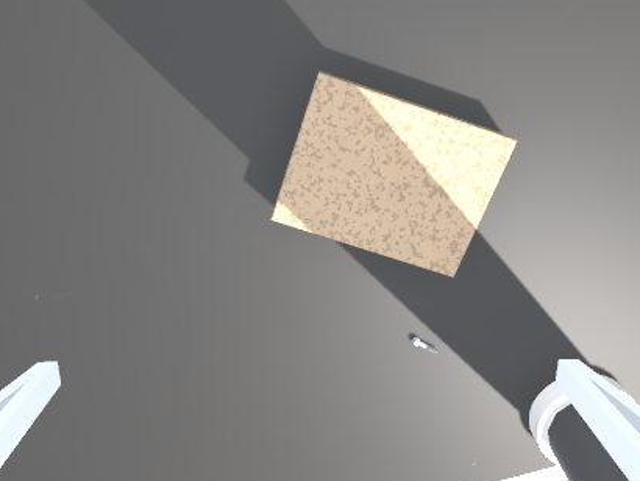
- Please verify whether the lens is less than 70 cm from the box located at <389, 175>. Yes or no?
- yes
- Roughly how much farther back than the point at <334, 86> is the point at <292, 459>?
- about 16.5 cm
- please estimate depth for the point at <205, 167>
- about 36.9 cm
